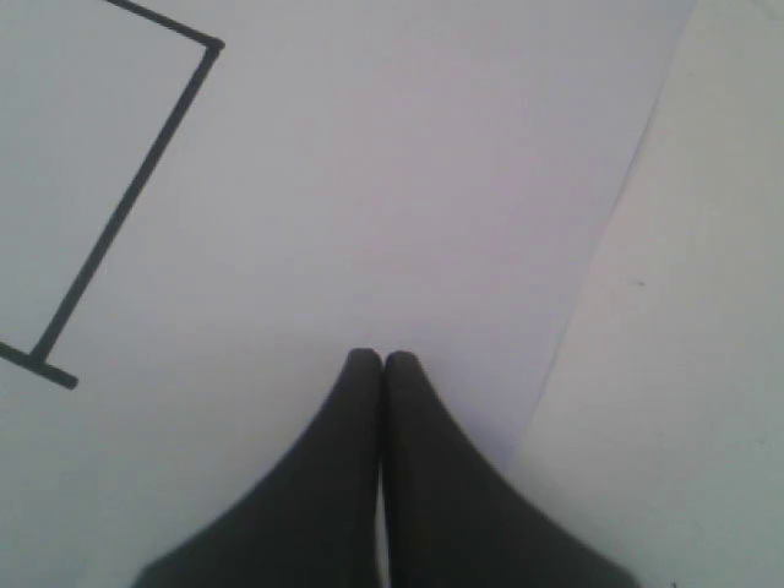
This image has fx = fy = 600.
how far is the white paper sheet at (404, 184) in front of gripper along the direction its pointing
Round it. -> 4 centimetres
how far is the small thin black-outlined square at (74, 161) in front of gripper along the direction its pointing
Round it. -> 4 centimetres
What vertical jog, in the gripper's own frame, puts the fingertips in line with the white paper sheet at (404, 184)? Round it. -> Up 4 centimetres
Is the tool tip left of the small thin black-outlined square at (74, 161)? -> No
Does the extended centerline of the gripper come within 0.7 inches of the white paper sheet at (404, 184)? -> No
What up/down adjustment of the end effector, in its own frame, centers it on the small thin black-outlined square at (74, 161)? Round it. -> Up 5 centimetres
